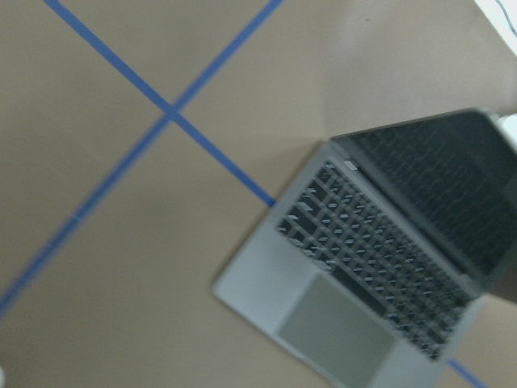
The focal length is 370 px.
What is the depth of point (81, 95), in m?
0.349
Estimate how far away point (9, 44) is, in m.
0.328
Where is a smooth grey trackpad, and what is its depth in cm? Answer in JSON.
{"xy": [327, 327], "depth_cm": 43.7}
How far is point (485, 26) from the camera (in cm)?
51.5
